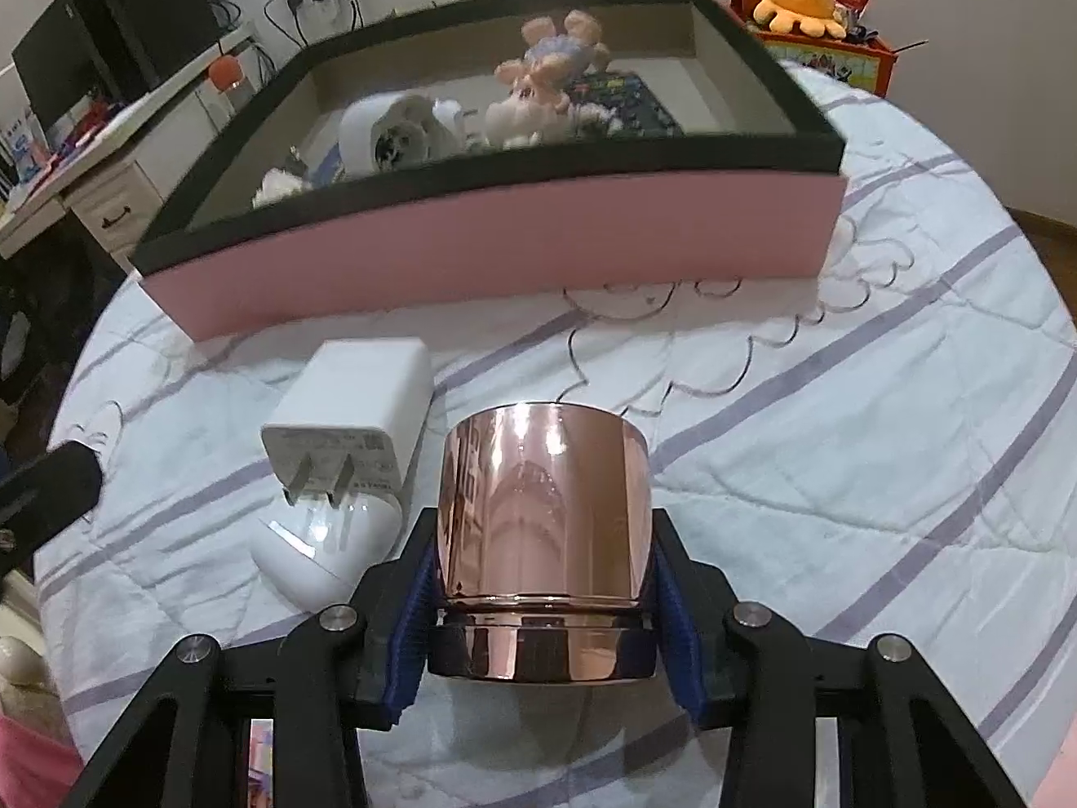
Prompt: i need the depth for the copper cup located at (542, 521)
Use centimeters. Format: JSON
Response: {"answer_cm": 8.9}

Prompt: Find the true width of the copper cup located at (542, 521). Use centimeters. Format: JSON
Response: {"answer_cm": 4.2}

